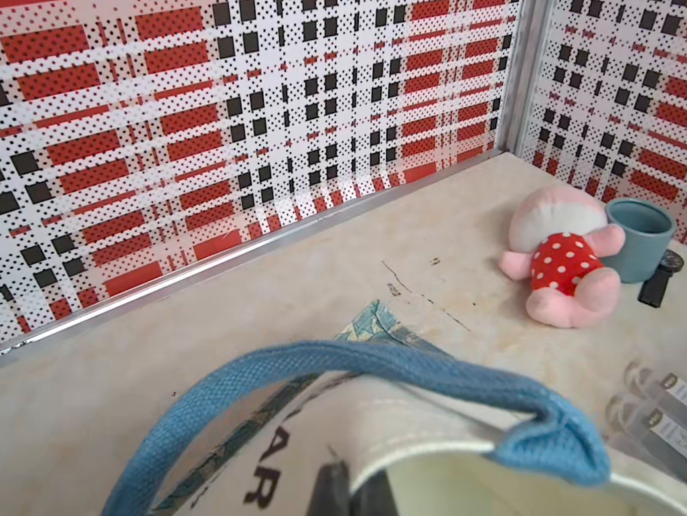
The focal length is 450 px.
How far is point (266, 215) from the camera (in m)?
0.67
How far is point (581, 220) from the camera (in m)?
0.52
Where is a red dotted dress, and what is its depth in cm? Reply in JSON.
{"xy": [566, 258], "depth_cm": 49.6}
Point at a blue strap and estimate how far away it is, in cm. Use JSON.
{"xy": [580, 459], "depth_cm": 10.2}
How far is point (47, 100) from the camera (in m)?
0.44
